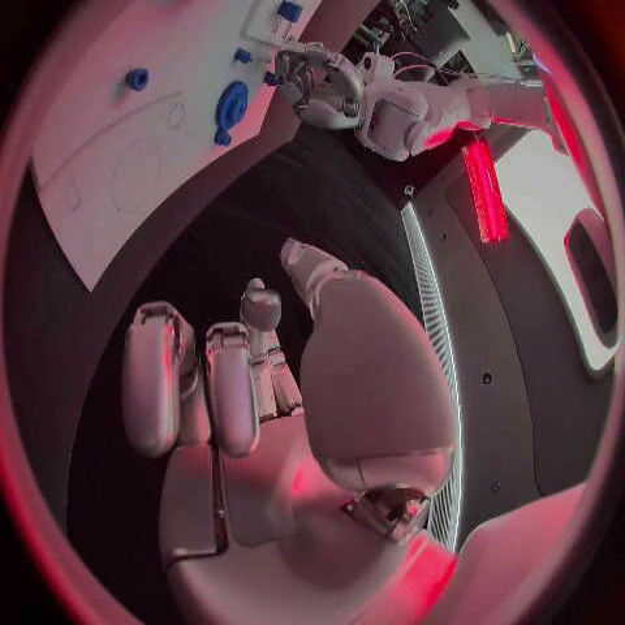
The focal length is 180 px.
Input: which one is more distant the spot at (210, 171) or the spot at (216, 186)
Output: Farther: the spot at (216, 186)
Input: Which is nearer in depth, the spot at (181, 180) or the spot at (262, 136)?
Output: The spot at (181, 180) is the nearer one.
Input: Tell me: the spot at (229, 162) or the spot at (412, 194), which is nearer the camera?
Output: Should be the spot at (229, 162).
Input: How far does the spot at (414, 185) lie from the point of view of this shot? Report lengths in centimetres.
Output: About 226.4 cm from the camera.
